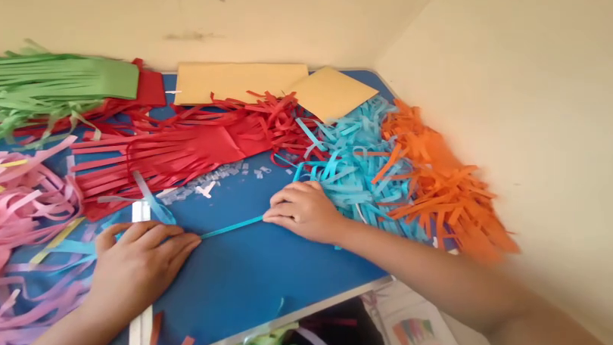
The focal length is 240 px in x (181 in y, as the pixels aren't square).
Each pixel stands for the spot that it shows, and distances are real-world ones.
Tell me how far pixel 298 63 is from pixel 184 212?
50.8 centimetres

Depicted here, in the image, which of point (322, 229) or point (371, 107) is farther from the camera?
point (371, 107)

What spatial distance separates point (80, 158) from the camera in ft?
1.17

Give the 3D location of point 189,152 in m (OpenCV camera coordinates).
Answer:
(-0.198, -0.045, 0.397)

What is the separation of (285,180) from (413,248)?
0.22 metres

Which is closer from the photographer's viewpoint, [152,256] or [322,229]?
[152,256]

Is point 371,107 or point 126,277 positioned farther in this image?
point 371,107

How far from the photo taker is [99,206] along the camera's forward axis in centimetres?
33.8

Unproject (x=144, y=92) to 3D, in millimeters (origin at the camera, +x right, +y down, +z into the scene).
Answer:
(-310, -199, 414)

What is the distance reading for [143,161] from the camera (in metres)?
0.37

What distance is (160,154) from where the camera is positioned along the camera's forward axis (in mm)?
384

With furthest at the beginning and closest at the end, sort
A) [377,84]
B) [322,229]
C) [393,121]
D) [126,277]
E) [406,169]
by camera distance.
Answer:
[377,84] > [393,121] > [406,169] > [322,229] > [126,277]

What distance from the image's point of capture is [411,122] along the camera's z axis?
21.17 inches

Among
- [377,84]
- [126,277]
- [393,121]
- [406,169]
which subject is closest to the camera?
[126,277]

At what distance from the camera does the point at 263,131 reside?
17.05 inches

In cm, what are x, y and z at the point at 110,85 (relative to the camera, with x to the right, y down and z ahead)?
(-34.9, -20.3, 38.1)

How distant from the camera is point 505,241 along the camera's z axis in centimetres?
50.5

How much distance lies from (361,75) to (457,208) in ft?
1.54

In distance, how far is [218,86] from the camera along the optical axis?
47.4 centimetres

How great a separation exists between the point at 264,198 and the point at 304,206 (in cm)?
9.0

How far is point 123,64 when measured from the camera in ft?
1.32

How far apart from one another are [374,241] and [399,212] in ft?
0.41

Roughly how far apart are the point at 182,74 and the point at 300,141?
0.32 metres
